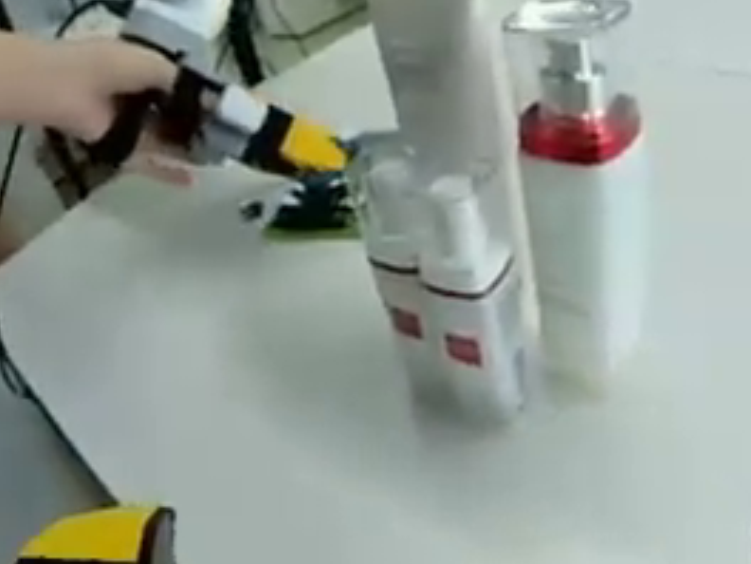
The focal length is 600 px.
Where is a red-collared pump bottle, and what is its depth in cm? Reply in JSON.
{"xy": [584, 166], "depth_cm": 19.4}
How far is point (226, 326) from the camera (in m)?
0.354
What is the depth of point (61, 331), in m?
0.386
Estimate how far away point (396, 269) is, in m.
0.229
